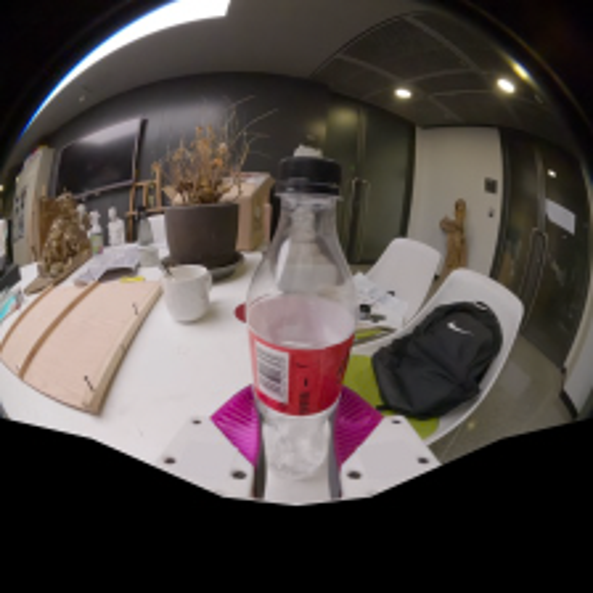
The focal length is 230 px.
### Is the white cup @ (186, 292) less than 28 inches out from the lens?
Yes

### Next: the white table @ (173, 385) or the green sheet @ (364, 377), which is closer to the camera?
The white table

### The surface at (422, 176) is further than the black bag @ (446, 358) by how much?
102.0 inches

